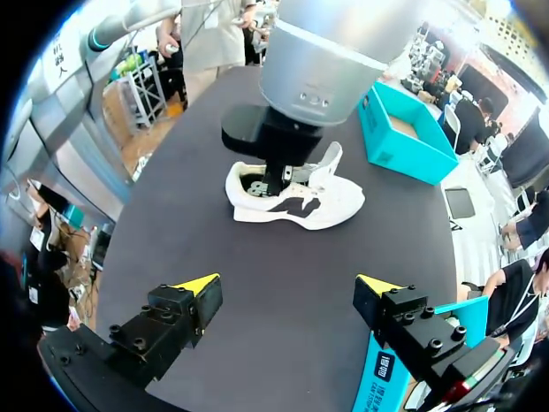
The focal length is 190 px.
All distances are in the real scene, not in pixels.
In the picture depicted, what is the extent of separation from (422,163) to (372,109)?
234mm

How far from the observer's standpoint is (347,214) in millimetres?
361

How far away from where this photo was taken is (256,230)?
378 millimetres

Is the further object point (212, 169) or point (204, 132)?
point (204, 132)

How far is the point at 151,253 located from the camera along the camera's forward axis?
13.30 inches

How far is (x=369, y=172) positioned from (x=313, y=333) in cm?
43.3

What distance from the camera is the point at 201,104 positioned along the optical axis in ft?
1.928

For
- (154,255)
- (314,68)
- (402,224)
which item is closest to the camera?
(314,68)

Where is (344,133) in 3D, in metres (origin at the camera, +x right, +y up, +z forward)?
(0.223, 0.236, 0.543)

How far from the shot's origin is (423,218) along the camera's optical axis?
412mm

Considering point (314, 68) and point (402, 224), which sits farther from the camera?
point (402, 224)

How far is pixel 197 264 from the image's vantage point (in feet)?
1.106

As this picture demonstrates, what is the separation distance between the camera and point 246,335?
28.0cm

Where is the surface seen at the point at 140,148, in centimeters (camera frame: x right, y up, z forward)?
(-141.2, 60.5, 150.4)

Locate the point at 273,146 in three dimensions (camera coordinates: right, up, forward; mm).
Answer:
(-2, 65, 197)

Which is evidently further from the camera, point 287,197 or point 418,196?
point 418,196

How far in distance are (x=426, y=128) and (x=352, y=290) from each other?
701mm

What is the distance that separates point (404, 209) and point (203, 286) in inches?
20.27

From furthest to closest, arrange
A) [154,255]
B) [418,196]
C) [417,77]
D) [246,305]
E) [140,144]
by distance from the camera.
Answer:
1. [417,77]
2. [140,144]
3. [418,196]
4. [154,255]
5. [246,305]

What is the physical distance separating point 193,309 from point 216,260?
287 mm

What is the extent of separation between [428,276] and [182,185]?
670mm

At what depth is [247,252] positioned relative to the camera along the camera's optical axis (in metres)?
0.356

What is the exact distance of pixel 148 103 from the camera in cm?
147.5
